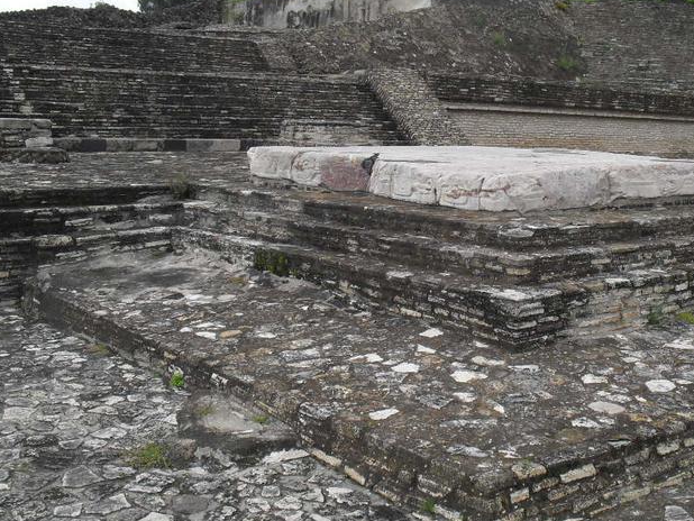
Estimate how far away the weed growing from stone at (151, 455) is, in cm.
261.9
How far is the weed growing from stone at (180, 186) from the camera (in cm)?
581.4
